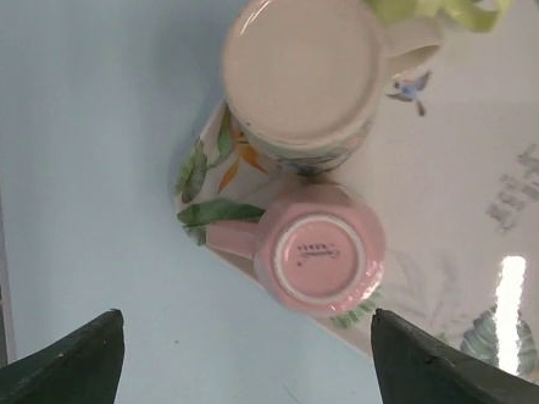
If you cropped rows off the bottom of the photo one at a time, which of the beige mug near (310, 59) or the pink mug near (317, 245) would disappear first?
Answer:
the pink mug
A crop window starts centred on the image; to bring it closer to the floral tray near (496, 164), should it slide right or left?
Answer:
right
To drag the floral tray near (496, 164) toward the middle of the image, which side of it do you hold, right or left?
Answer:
left
